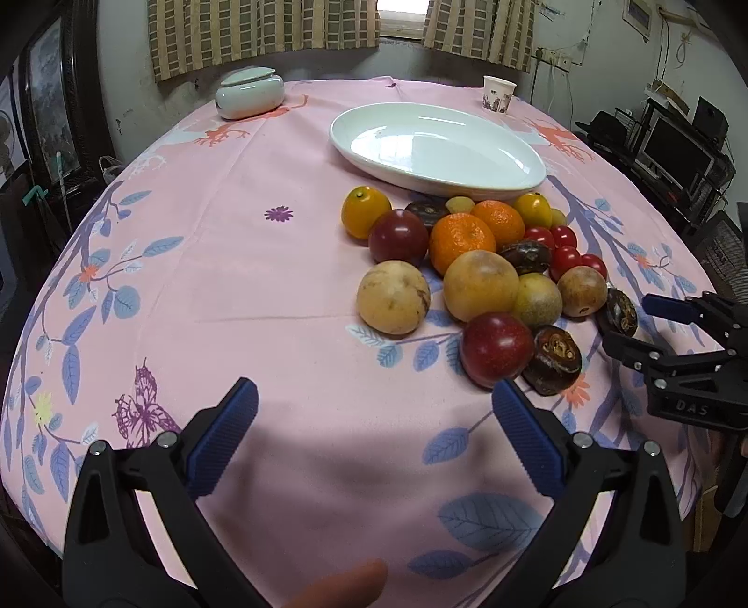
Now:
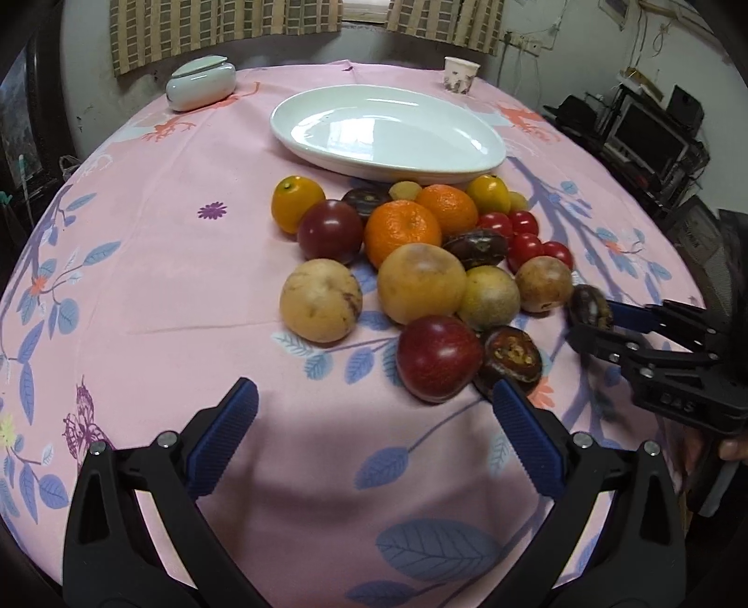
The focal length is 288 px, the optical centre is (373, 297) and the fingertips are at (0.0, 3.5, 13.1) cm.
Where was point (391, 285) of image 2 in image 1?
[458, 285]
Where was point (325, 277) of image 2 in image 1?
[402, 275]
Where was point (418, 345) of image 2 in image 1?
[481, 336]
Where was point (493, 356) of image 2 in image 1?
[541, 350]
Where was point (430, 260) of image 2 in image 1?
[491, 264]
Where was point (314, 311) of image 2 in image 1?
[393, 304]
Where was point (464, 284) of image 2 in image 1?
[517, 287]
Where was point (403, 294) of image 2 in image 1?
[468, 293]
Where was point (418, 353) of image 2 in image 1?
[481, 342]
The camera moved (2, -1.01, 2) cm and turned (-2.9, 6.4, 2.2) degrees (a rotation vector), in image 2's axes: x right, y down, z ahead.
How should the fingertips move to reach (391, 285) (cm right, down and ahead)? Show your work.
Same point in image 1: (458, 285)
Lens distortion: too large to triangulate
Estimated depth ≈ 13.3 cm
Right of the camera = (x - centre x) * depth / focal length = (391 - 373) * 13.3 / 288 = 0.8 cm
Down from the camera = (y - centre y) * depth / focal length = (285 - 297) * 13.3 / 288 = -0.6 cm
From the fingertips = (right, down, depth) - fingertips = (0.8, -0.6, 13.3) - (0.0, 3.5, 13.1) = (0.8, -4.1, 0.2) cm
Between the fingers? no
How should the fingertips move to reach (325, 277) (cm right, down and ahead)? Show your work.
Same point in image 1: (402, 275)
Lens distortion: small
Corrected for the turn = (402, 275) rotated by (2.9, -6.4, -2.2) degrees = (369, 260)
Shift in x = 369 - 325 = 44 px
Pixels from centre = 369 - 373 = -4 px
Depth = (focal length * move right - pixels from centre * move ahead) / shift = (288 * 2 - (-4) * 2) / 44 = (576 - (-8)) / 44 = 584 / 44 = 13.3 cm
Right of the camera = (x - centre x) * depth / focal length = (325 - 373) * 13.3 / 288 = -2.2 cm
Down from the camera = (y - centre y) * depth / focal length = (277 - 297) * 13.3 / 288 = -0.9 cm
From the fingertips = (right, down, depth) - fingertips = (-2.2, -0.9, 13.3) - (0.0, 3.5, 13.1) = (-2.2, -4.4, 0.2) cm
Between the fingers? no
